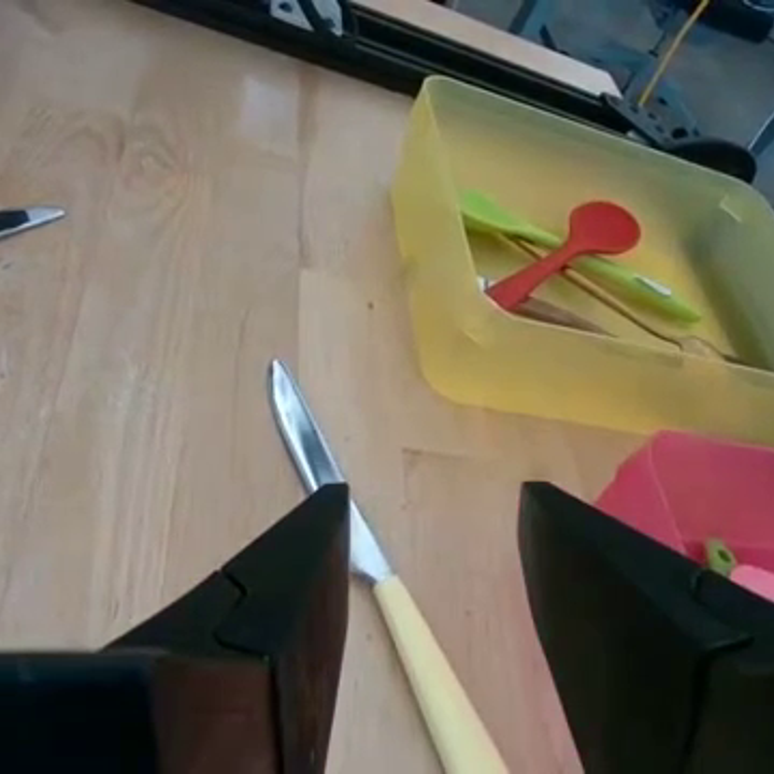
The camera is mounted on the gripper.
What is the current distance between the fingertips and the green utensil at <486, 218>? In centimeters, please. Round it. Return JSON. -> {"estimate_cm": 32}
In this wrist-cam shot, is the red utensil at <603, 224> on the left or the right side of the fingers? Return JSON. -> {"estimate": "right"}
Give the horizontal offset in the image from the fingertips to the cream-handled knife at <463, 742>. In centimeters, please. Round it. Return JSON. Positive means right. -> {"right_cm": 2}
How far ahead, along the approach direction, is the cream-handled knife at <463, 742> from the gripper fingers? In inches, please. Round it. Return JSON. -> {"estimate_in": 3}
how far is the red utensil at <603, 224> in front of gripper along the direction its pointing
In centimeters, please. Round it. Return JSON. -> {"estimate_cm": 35}
